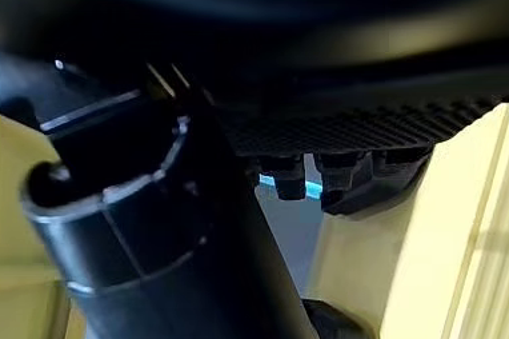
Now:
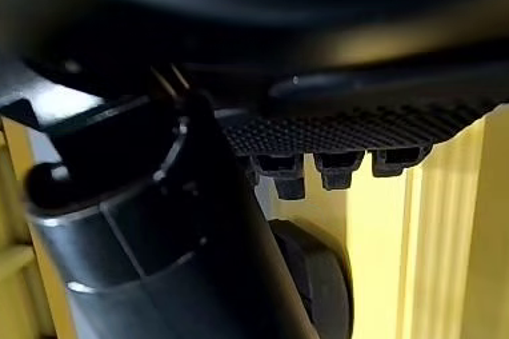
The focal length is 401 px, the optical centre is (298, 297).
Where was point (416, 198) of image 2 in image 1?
[477, 287]
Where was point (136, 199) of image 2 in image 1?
on the gripper
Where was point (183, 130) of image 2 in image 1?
on the gripper
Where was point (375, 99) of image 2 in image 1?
on the gripper
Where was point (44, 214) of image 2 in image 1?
on the gripper
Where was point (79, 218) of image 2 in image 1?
on the gripper
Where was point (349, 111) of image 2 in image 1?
on the gripper
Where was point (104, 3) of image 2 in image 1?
on the gripper
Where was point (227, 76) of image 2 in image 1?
on the gripper
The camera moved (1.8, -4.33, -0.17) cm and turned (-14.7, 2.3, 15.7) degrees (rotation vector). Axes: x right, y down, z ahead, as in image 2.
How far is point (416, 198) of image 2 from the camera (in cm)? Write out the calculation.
Same point in image 1: (477, 287)
Lens distortion: small
With the camera's turn undone = (477, 287) rotated by (14.7, -2.3, -15.7) degrees = (443, 134)
Shift in y = 134 − 198 = -64 px
Pixels from centre = 134 − 297 = -163 px
Depth = (focal length × move down − pixels from centre × move ahead) / shift = (401 × (-4.33) − (-163) × (-0.17)) / (-64) = (-1736.33 − 27.71) / (-64) = -1764.04 / (-64) = 27.6 cm
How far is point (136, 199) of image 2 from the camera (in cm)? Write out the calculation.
Same point in image 1: it moves with the camera, so can't triangulate
Estimated depth ≈ 5.4 cm
